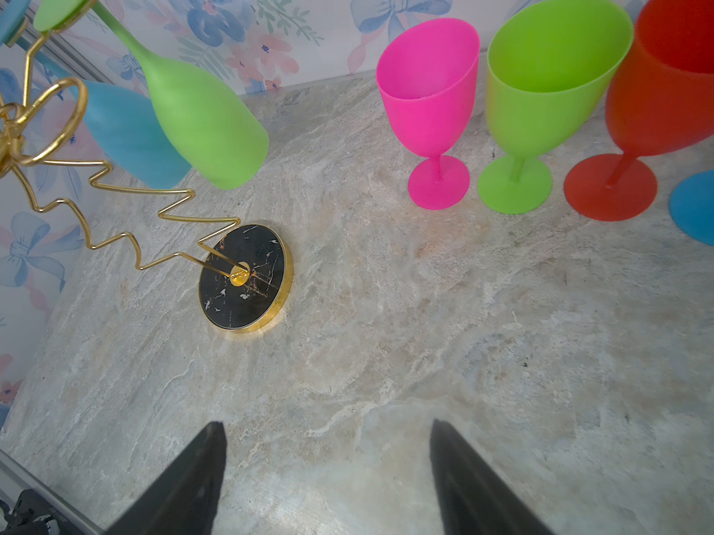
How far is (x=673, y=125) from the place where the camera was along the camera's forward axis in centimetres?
22.3

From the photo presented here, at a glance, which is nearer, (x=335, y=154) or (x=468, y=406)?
(x=468, y=406)

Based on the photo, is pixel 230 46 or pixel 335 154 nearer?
pixel 335 154

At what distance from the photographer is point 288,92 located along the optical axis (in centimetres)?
54.9

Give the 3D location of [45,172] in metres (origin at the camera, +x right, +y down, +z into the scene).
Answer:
(-0.668, -0.192, 0.576)

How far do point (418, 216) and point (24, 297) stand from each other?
0.80 metres

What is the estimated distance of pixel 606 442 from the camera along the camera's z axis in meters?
0.28

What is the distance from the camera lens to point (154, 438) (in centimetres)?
40.1

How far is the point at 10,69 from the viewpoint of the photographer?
1.681ft

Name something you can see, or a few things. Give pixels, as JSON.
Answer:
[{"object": "wine glass rack", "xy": [246, 277]}]

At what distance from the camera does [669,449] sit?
26.9 centimetres

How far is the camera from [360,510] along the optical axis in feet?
1.01

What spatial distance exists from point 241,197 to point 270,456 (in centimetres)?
37.1

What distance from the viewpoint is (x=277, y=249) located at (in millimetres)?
418

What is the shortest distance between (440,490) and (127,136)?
1.239 feet

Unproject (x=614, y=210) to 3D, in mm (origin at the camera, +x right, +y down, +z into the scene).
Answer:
(259, -55, 334)

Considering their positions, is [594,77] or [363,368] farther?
[363,368]

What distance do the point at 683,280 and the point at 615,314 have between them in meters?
0.06
